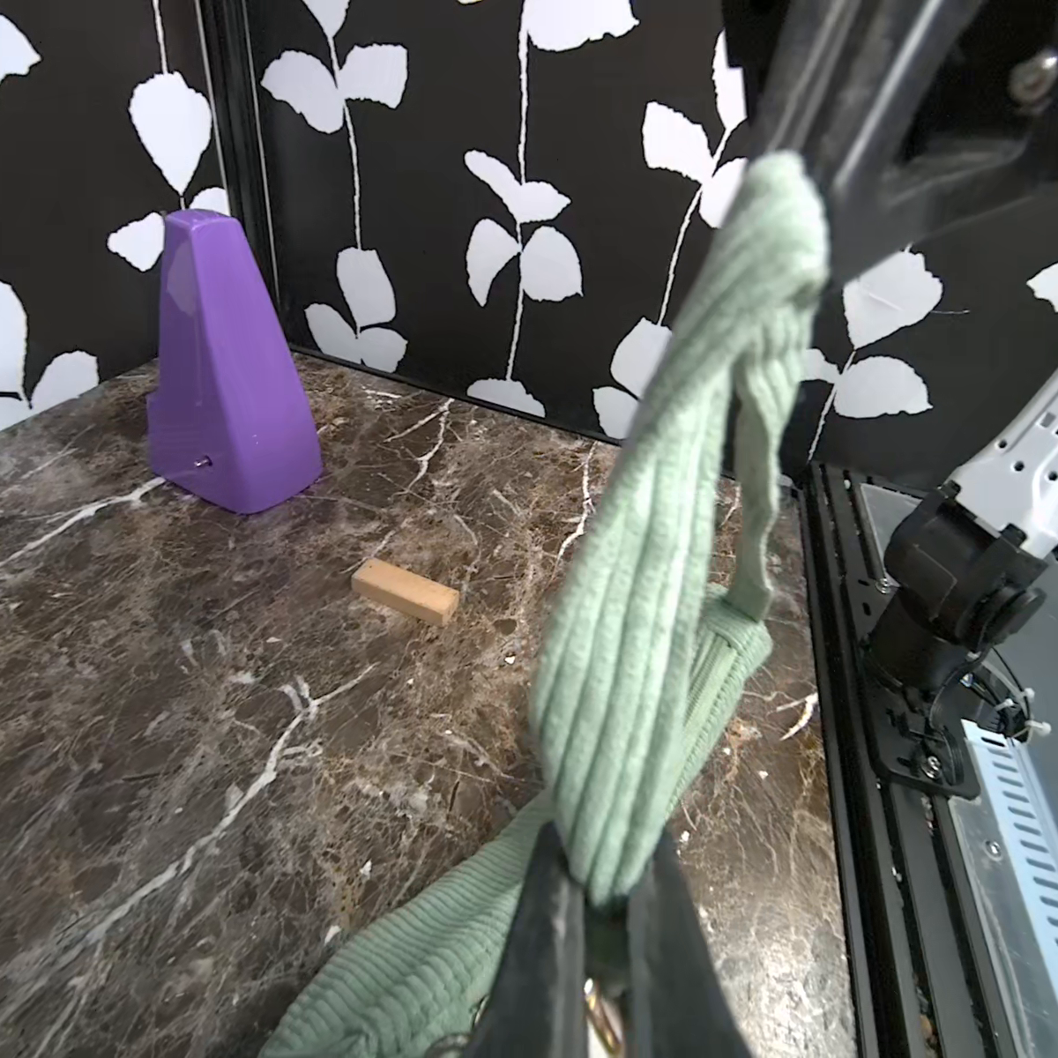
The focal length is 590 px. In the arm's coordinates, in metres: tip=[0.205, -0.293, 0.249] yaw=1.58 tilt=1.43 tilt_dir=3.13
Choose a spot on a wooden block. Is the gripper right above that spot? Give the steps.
Wooden block: pixel (390, 585)
Spot straight below the gripper: (608, 848)
Error right in the picture ≈ -0.126 m
Error up in the picture ≈ 0.280 m
Picture right, in the arm's axes = (cos(yaw), sin(yaw)) = (cos(1.58), sin(1.58)) = (-0.009, 1.000)
Picture up, in the arm's axes = (-sin(yaw), cos(yaw)) = (-1.000, -0.009)
Move = error right × picture right + error up × picture up = -0.126 × (-0.009, 1.000) + 0.280 × (-1.000, -0.009) = (-0.279, -0.129) m
Target = tip + move = (0.205, -0.293) + (-0.279, -0.129) = (-0.074, -0.422) m
Length of the move = √((-0.279)² + (-0.129)²) = 0.307 m
Lined up (within 0.02 m)? 0.307 ≥ 0.02, so no
